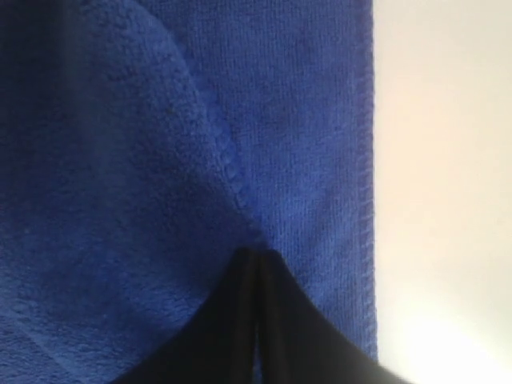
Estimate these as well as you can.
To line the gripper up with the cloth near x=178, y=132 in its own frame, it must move 5 centimetres up.
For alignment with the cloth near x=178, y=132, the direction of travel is left.
